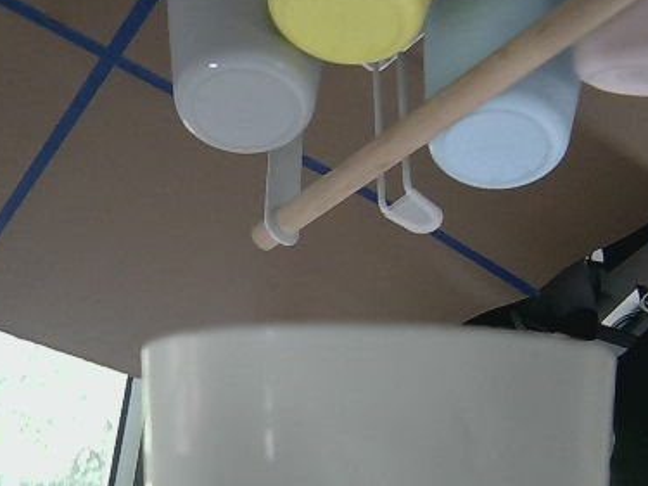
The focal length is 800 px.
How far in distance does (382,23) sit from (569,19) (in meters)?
0.063

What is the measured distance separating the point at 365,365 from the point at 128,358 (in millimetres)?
777

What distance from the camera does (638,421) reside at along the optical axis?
68.0 cm

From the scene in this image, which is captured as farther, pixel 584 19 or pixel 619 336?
pixel 619 336

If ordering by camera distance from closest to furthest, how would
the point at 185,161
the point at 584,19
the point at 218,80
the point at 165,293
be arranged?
the point at 584,19, the point at 218,80, the point at 185,161, the point at 165,293

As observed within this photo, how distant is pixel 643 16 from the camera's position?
0.292 metres

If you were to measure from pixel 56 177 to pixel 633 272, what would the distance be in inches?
20.07

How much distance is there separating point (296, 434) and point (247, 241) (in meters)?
0.575

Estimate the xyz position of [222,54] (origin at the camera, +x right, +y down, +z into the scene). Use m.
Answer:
(-0.039, -0.071, 0.307)

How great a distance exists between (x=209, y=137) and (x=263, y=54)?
0.158ft

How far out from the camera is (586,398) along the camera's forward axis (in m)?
0.104

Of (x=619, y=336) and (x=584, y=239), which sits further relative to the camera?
(x=619, y=336)

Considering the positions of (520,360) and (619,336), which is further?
(619,336)

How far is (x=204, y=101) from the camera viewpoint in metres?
0.321

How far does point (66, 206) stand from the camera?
0.632 meters

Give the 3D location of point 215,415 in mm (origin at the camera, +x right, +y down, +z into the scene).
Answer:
(-13, 21, 97)

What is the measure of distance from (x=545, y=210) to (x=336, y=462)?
0.557 m

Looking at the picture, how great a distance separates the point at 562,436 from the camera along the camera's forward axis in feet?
0.328

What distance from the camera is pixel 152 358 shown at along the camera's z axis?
0.352 feet

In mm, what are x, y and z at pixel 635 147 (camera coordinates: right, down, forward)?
(212, -64, 564)

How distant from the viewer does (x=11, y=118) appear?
21.85 inches

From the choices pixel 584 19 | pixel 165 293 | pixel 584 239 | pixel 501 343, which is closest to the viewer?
pixel 501 343

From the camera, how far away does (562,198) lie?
0.607 meters
